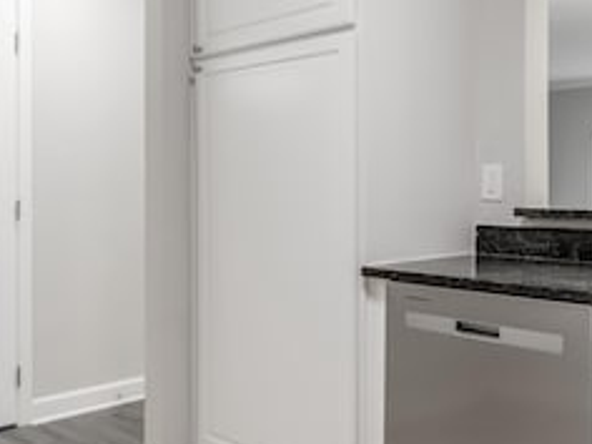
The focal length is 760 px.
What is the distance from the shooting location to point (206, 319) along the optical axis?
9.26 feet

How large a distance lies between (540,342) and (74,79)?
2755mm

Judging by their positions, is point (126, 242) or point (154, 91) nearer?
point (154, 91)

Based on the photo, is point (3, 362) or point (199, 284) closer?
point (199, 284)

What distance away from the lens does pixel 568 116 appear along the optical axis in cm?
988

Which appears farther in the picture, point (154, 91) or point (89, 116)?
point (89, 116)

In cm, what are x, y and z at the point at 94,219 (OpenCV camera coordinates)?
(-105, -2, 391)

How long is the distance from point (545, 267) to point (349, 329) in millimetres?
627

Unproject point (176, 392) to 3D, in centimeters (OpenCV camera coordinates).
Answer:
(-45, 64, 288)

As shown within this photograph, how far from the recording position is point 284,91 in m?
2.48

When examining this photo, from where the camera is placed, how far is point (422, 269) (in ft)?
7.31

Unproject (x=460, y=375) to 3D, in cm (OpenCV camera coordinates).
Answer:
(44, 41, 206)

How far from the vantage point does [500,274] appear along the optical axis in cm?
211

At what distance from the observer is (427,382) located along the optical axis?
214 cm

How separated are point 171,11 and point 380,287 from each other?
132 centimetres

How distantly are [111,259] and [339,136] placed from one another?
6.77 ft

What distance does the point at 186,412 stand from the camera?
291 centimetres

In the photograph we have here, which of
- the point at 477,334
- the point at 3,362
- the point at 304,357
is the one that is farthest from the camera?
the point at 3,362

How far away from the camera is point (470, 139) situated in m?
2.67

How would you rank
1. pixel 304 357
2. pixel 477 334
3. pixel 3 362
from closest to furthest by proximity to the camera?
1. pixel 477 334
2. pixel 304 357
3. pixel 3 362

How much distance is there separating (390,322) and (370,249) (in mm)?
226

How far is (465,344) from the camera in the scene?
2.04 m

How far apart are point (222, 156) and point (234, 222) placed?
24cm
